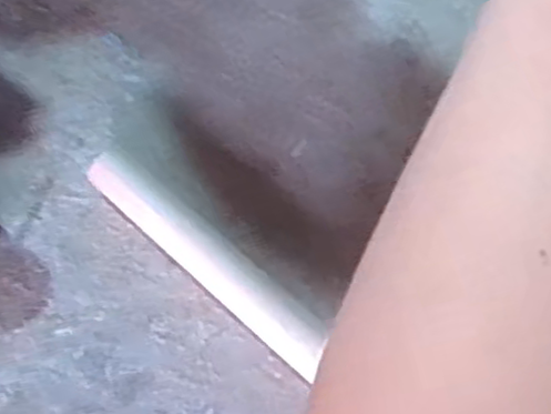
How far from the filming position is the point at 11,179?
733 mm

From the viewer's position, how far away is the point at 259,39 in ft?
2.813

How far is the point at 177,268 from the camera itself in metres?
0.717

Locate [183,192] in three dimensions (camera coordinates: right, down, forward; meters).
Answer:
(-0.087, -0.014, 0.728)

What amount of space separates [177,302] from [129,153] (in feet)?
0.517

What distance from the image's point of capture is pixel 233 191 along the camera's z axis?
29.08 inches

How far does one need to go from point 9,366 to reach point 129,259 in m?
0.147

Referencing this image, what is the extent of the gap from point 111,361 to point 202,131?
24.6 cm

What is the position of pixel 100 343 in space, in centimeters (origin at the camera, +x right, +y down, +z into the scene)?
(-15.6, 12.2, 67.6)

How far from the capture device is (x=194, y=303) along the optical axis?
702mm

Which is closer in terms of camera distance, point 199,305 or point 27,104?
point 199,305

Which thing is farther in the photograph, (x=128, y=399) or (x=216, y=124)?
(x=216, y=124)

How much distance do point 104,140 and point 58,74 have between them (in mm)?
105

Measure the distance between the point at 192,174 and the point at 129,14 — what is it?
235 millimetres

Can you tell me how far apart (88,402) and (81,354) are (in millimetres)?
44

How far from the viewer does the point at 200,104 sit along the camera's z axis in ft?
2.598

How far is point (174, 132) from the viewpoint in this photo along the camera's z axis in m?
0.771

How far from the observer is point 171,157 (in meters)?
0.750

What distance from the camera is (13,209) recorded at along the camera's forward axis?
0.717 meters

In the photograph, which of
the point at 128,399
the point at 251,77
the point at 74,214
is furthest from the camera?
the point at 251,77

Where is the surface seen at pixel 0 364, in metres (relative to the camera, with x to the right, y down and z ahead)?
(-0.240, 0.138, 0.654)

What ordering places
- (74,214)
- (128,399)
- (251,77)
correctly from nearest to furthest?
(128,399) → (74,214) → (251,77)

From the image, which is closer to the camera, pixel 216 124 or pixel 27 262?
pixel 27 262
